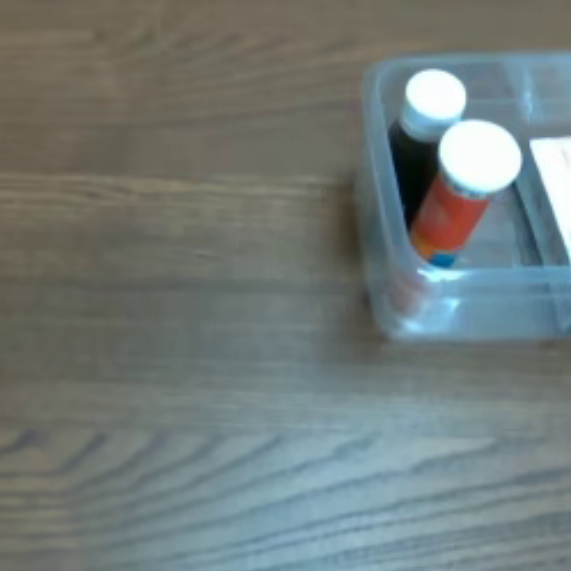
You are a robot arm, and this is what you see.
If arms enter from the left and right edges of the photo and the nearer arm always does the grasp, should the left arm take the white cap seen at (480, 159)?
No.
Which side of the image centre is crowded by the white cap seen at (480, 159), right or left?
Right.
